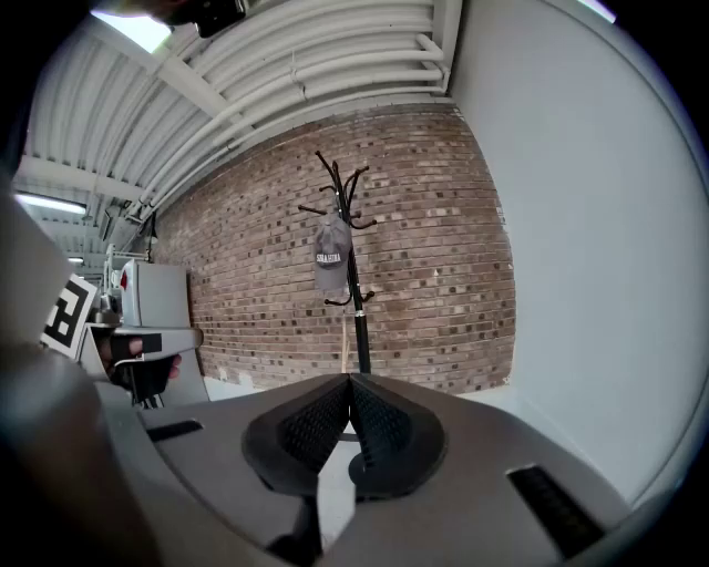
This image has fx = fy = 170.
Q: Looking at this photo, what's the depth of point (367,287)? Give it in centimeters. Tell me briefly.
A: Maybe 99.3 centimeters.
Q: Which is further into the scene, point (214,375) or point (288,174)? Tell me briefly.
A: That would be point (214,375).
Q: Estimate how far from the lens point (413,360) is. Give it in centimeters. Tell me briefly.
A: I'd estimate 94.7 centimeters.
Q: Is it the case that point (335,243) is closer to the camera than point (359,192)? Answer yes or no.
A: Yes.
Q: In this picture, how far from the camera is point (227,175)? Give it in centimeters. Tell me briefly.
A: Close to 123.3 centimeters.
